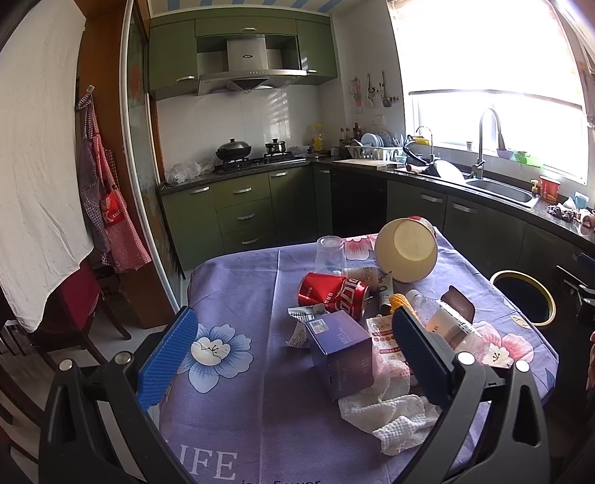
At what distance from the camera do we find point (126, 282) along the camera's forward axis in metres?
1.126

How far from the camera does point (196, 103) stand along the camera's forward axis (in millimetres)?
1791

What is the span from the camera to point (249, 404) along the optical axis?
0.794ft

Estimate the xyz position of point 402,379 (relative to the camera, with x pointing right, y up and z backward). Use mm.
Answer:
(120, -156, -216)

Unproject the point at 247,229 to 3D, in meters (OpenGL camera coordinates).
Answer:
(-0.413, 0.100, -1.923)

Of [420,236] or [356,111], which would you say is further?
[356,111]

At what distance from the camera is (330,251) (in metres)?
0.491

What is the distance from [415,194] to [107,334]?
2.179m

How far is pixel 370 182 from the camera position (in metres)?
1.350

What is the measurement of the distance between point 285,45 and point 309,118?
88.4 centimetres

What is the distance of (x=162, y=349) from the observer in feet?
0.243

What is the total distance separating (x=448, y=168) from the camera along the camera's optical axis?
1054mm

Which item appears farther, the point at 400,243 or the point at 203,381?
the point at 400,243

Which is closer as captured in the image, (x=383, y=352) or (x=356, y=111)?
(x=383, y=352)

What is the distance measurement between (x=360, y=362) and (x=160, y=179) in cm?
202.9

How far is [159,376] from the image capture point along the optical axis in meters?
0.067

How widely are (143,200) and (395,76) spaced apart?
2.003m

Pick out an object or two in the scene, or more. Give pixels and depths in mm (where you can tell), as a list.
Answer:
- clear cup (330, 255)
- big noodle tub (407, 249): 420 mm
- purple box (340, 355): 215 mm
- purple flowered tablecloth (239, 284): 487 mm
- dented red can (331, 295): 363 mm
